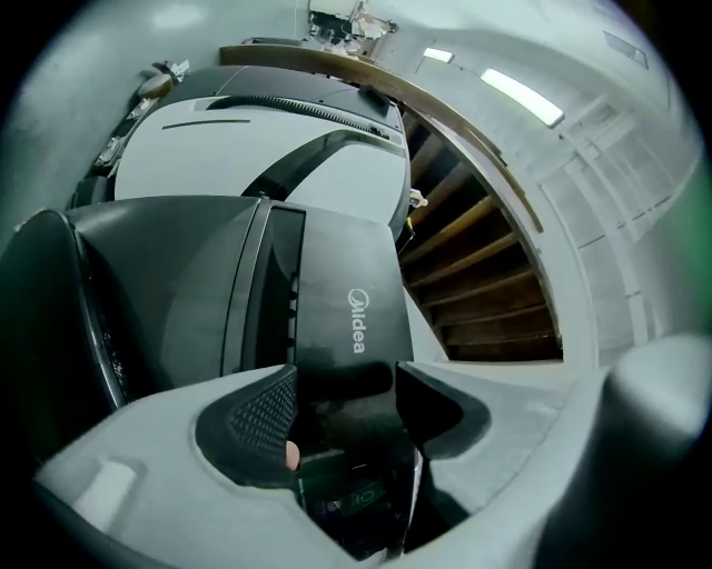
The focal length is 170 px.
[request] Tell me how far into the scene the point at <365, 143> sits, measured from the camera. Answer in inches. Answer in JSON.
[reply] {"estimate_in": 14.8}
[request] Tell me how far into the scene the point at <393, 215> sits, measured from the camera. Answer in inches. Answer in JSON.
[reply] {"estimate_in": 16.8}
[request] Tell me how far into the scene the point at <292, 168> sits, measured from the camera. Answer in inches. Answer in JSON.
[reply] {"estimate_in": 12.0}
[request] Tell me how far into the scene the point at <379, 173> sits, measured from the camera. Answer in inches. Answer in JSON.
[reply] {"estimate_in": 15.6}
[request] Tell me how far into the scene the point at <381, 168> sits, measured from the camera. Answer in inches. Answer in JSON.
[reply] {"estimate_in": 15.6}
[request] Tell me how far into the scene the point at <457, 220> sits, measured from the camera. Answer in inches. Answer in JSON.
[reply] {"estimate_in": 42.6}
